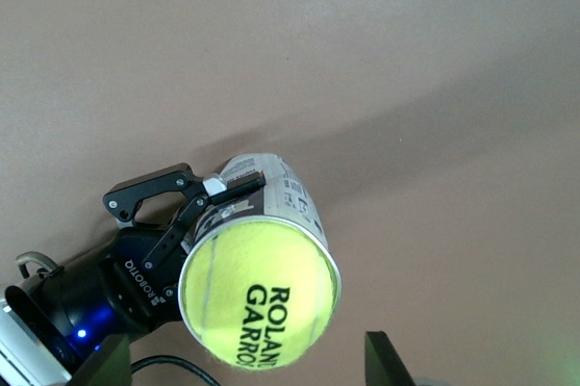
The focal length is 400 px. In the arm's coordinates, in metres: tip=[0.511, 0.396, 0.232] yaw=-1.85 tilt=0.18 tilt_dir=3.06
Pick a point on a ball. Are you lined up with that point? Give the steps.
Ball: pixel (258, 296)
Going straight down, the gripper lands at: (249, 316)
Error right in the picture ≈ 0.004 m
Error up in the picture ≈ 0.009 m
Picture right, in the arm's axes = (cos(yaw), sin(yaw)) = (cos(-1.85), sin(-1.85)) = (-0.276, -0.961)
Picture up, in the arm's axes = (-sin(yaw), cos(yaw)) = (0.961, -0.276)
Move = error right × picture right + error up × picture up = 0.004 × (-0.276, -0.961) + 0.009 × (0.961, -0.276) = (0.008, -0.006) m
Target = tip + move = (0.511, 0.396) + (0.008, -0.006) = (0.519, 0.390) m
Length of the move = √(0.008² + (-0.006)²) = 0.010 m
Lined up (within 0.02 m)? 0.010 < 0.02, so yes
